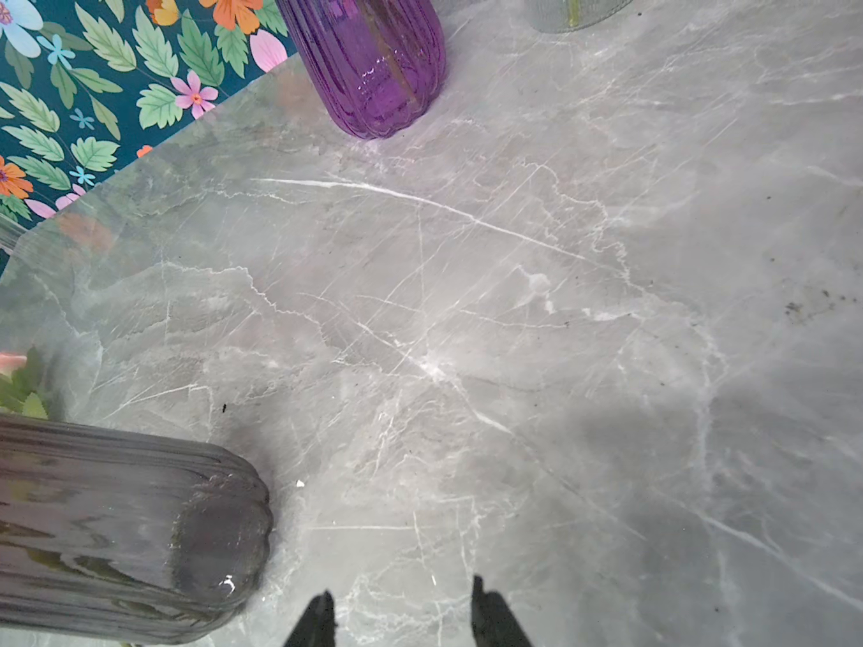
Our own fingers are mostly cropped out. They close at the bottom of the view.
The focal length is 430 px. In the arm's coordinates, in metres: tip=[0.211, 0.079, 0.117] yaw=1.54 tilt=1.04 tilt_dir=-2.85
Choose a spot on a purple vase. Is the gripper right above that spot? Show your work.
Purple vase: pixel (371, 46)
Where the gripper would land: (525, 614)
Offset right in the image ~ -0.044 m
Offset up in the image ~ 0.339 m
Image right, in the arm's axes = (cos(yaw), sin(yaw)) = (cos(1.54), sin(1.54)) = (0.031, 1.000)
Image up, in the arm's axes = (-sin(yaw), cos(yaw)) = (-1.000, 0.031)
Move = offset right * image right + offset up * image up = -0.044 * (0.031, 1.000) + 0.339 * (-1.000, 0.031) = (-0.340, -0.033) m
Goal = tip + move = (0.211, 0.079) + (-0.340, -0.033) = (-0.129, 0.046) m
Distance to move = sqrt((-0.340)**2 + (-0.033)**2) = 0.342 m
Lined up (within 0.02 m)? 0.342 >= 0.02, so no
